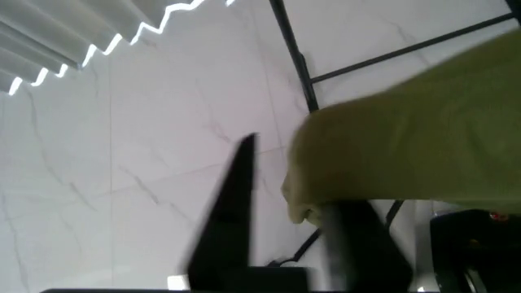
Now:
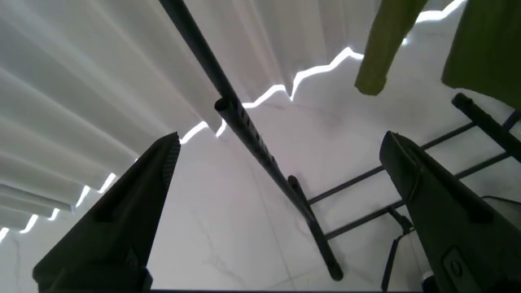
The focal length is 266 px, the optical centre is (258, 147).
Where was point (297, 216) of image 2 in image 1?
[298, 92]
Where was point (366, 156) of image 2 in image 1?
[380, 42]
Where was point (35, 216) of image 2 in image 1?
[45, 70]
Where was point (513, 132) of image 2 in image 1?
out of view
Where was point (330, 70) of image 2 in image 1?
out of view
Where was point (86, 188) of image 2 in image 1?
[92, 47]
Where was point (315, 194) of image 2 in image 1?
[319, 73]
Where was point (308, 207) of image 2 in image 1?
[310, 86]
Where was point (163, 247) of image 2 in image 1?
[166, 110]
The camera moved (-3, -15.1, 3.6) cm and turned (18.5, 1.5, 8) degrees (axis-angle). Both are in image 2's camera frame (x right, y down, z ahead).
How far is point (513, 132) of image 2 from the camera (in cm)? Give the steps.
Match in image 1: out of view, so can't triangulate
Depth: about 89.5 cm
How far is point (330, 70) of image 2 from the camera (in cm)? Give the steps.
Match in image 1: out of view, so can't triangulate
Depth: about 128.6 cm
